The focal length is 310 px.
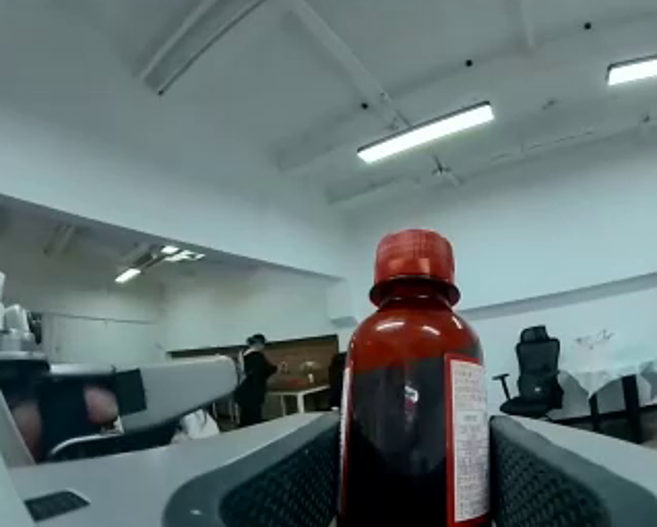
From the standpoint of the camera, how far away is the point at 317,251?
4.089 meters

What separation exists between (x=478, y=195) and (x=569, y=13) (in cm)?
232.3

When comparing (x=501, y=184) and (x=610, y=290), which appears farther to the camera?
(x=501, y=184)

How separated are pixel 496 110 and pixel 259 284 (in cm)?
480.6

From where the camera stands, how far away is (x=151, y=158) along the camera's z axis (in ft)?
8.405

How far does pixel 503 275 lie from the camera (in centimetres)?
330.9

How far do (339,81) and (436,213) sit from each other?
209.1 centimetres

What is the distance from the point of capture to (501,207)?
3416 millimetres

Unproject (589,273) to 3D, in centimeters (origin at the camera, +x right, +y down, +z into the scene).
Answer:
(282.6, 11.4, 265.9)

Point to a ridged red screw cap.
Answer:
(418, 257)

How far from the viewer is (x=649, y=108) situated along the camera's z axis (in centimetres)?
213.8

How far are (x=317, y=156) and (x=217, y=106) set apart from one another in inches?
47.36

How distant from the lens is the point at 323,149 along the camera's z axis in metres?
3.591

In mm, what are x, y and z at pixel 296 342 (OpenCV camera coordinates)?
(-549, 1281, 5195)

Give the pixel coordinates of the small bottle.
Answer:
[408, 408]

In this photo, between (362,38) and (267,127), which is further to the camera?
(267,127)

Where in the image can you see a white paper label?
[472, 437]

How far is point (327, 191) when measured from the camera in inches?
178.96

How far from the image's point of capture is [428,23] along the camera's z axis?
2.110 metres
